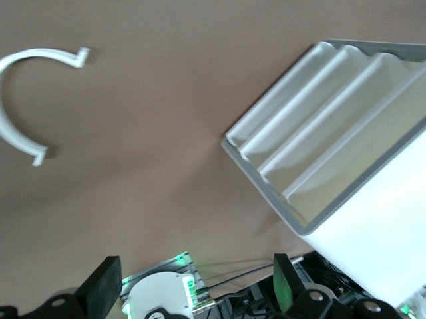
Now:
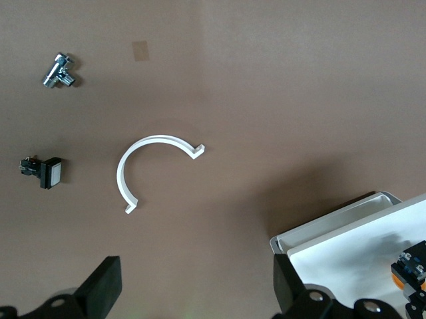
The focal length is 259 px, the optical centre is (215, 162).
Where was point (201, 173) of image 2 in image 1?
[102, 86]
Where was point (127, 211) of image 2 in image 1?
[35, 164]
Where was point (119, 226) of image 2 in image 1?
[41, 186]
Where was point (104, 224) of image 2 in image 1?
[22, 190]
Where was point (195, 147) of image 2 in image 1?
[75, 52]
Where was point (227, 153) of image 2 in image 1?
[122, 49]
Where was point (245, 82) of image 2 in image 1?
out of view
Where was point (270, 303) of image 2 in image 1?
[253, 207]
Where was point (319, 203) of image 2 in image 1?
[259, 78]
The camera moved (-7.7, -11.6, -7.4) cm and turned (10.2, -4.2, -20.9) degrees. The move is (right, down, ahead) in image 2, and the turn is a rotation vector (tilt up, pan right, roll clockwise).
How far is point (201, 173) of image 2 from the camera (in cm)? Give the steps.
Match in image 1: (102, 86)
Lens distortion: small
Corrected for the turn = (102, 86) rotated by (-10.2, 4.2, 20.9) degrees = (152, 105)
Disparity in y = 105 - 173 = -68 px
Pixels from centre = 105 - 162 = -57 px
Depth = (focal length * move down - pixels from centre * move ahead) / disparity = (259 * (-11.6) - (-57) * (-7.4)) / (-68) = (-3004.4 - 421.8) / (-68) = -3426.2 / (-68) = 50.4 cm
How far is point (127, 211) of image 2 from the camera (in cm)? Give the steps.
Match in image 1: (35, 164)
Lens distortion: small
Corrected for the turn = (35, 164) rotated by (-10.2, 4.2, 20.9) degrees = (65, 150)
Disparity in x = 65 - 127 = -62 px
Pixels from centre = 65 - 215 = -150 px
Depth = (focal length * move right - pixels from centre * move ahead) / disparity = (259 * (-7.7) - (-150) * (-7.4)) / (-62) = (-1994.3 - 1110) / (-62) = -3104.3 / (-62) = 50.1 cm
